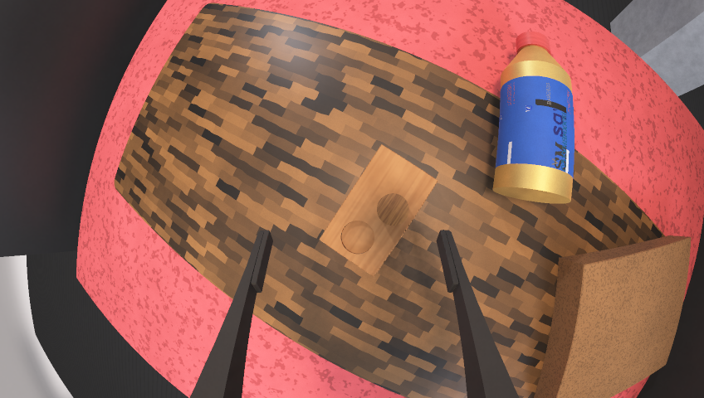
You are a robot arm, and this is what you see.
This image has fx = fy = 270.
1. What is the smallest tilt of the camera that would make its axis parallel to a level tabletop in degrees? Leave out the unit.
81
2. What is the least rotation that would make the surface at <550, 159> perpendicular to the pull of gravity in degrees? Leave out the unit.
9
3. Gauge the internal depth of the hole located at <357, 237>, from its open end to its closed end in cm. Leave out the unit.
0.3
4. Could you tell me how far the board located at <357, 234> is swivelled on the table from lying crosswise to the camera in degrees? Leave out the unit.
56
